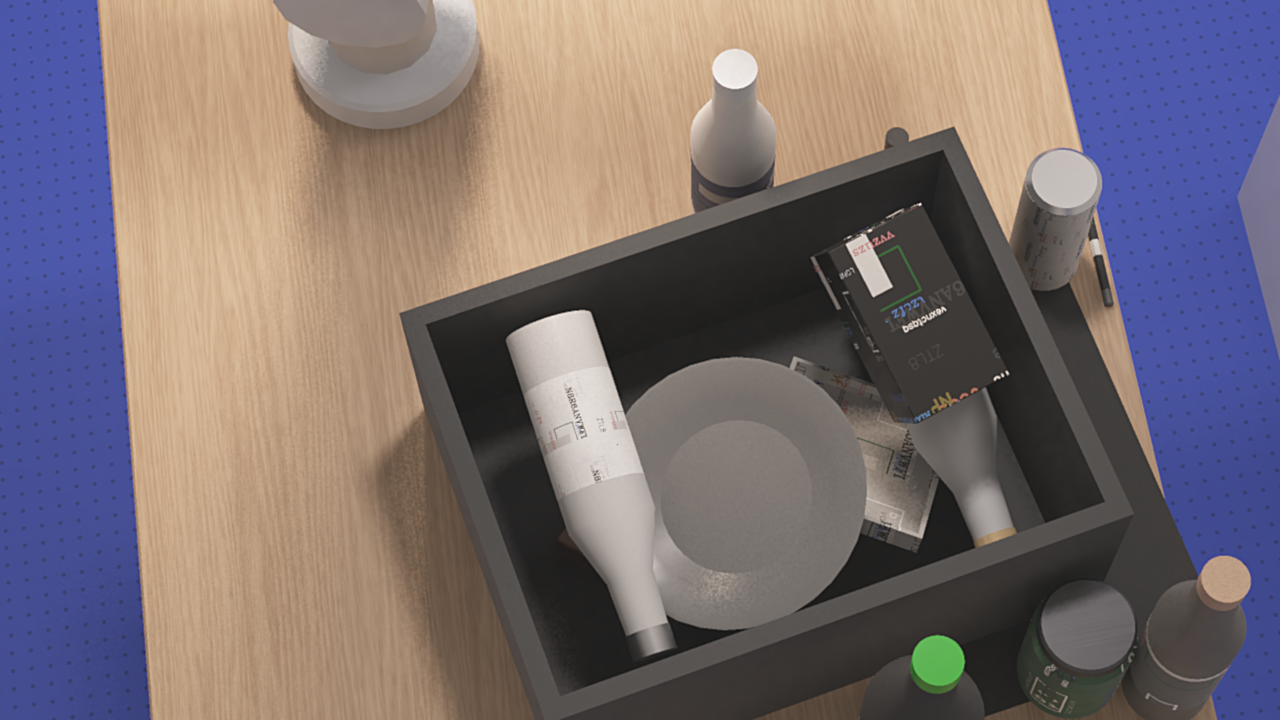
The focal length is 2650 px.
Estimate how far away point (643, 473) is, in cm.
175.5
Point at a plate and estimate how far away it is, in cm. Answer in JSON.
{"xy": [747, 490], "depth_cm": 178.1}
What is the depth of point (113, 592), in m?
2.74
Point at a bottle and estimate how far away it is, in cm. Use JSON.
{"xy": [1189, 643], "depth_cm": 167.7}
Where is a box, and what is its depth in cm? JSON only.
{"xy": [909, 316], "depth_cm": 171.7}
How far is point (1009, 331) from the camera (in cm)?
179.5
